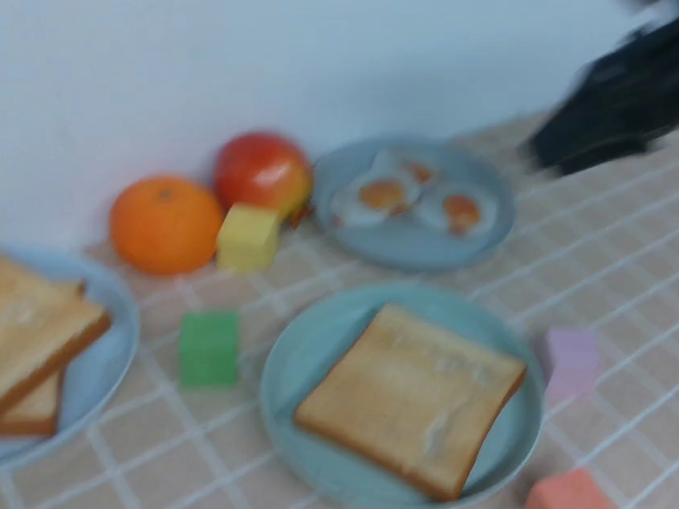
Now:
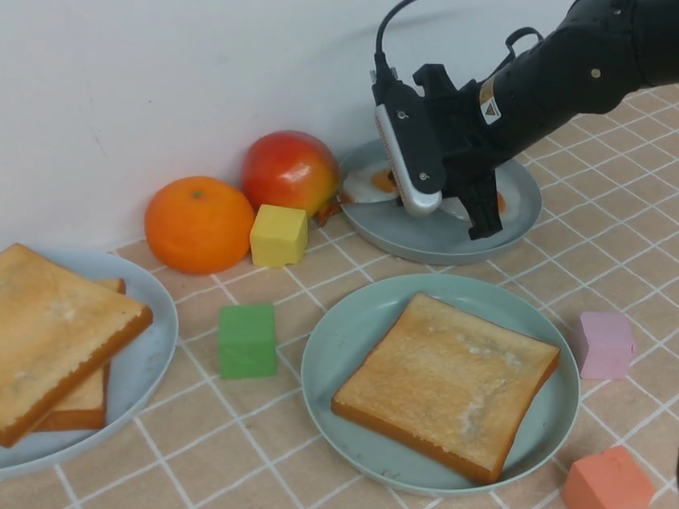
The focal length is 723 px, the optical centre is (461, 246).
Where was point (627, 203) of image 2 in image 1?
[600, 216]
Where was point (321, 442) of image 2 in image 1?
[278, 458]
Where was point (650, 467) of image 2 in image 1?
[610, 489]
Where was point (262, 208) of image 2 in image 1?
[232, 209]
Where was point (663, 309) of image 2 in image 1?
[631, 326]
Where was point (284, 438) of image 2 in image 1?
[240, 452]
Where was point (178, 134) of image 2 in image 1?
[145, 132]
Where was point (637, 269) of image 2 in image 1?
[607, 284]
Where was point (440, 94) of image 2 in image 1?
moved
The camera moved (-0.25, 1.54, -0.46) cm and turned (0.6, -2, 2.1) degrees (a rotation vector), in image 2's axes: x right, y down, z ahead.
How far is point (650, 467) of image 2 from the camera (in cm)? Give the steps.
Same point in image 1: (610, 489)
Lens distortion: small
With the camera's turn undone = (610, 489) rotated by (-0.6, 2, -2.1) degrees = (646, 493)
Parallax in y = 493 - 467 = 26 px
Pixels from centre = 493 - 246 = 247 px
Depth = (focal length × move down - pixels from centre × move ahead) / parallax = (723 × 1.54 - 247 × (-0.46)) / 26 = (1113.42 - (-113.62)) / 26 = 1227.04 / 26 = 47.2 cm
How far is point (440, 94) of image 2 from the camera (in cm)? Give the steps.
Same point in image 1: it moved, so can't triangulate
Estimated depth ≈ 55.0 cm
